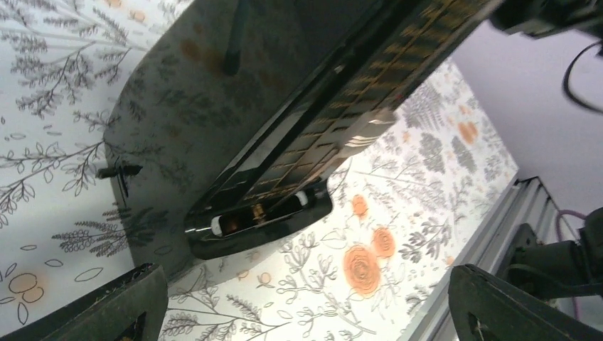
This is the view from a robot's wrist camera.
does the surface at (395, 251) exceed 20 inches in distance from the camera No.
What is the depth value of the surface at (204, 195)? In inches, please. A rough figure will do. 4 inches.
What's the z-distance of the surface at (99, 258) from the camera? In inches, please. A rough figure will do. 6 inches.
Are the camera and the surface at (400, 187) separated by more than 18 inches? No.
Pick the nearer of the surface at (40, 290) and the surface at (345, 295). The surface at (40, 290).
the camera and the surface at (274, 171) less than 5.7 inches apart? Yes.
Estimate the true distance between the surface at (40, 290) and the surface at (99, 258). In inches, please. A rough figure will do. 1 inch.
